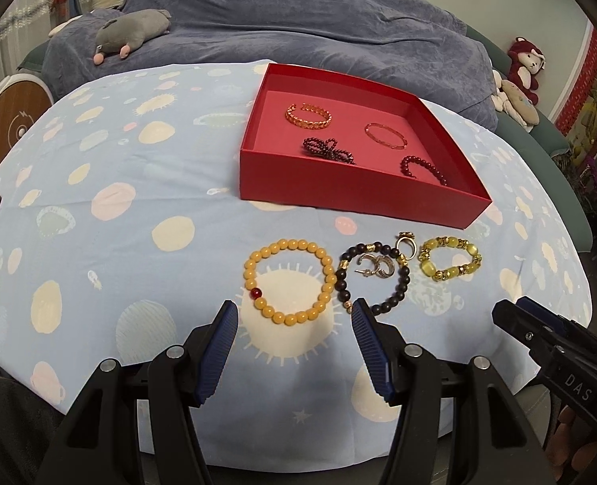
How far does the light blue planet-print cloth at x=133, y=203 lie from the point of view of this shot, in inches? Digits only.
7.0
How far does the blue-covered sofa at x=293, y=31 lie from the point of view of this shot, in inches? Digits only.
34.3
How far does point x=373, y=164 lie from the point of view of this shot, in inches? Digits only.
10.2
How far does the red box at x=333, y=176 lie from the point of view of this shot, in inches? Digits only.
6.9
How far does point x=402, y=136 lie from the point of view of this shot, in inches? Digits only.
12.1
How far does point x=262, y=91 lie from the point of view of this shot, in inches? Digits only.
9.8
